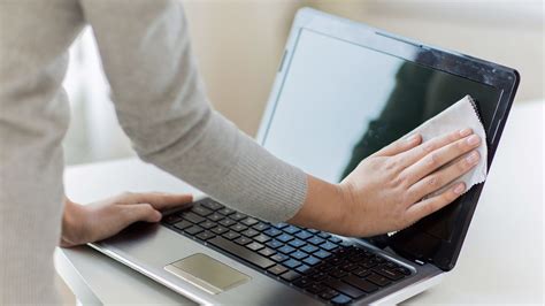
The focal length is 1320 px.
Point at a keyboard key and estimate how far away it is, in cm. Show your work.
Pixel: (242, 252)
Opposite edges: (209, 239), (271, 266)
Apparent size = √((271 - 209)² + (266 - 239)²) = 68 px
Actual size ≈ 7.8 cm
Depth = focal length × actual size / apparent size = 1320 × 7.8 / 68 = 151.4 cm
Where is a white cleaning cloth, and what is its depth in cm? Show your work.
Pixel: (455, 123)
Opposite edges: (450, 107), (471, 185)
Apparent size = √((471 - 450)² + (185 - 107)²) = 81 px
Actual size ≈ 9.4 cm
Depth = focal length × actual size / apparent size = 1320 × 9.4 / 81 = 153.2 cm
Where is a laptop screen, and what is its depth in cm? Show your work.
Pixel: (360, 107)
Opposite edges: (275, 107), (496, 105)
Apparent size = √((496 - 275)² + (107 - 105)²) = 221 px
Actual size ≈ 28.2 cm
Depth = focal length × actual size / apparent size = 1320 × 28.2 / 221 = 168.4 cm
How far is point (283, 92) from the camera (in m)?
1.792
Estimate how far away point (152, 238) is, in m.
1.579
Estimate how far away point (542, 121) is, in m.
2.075
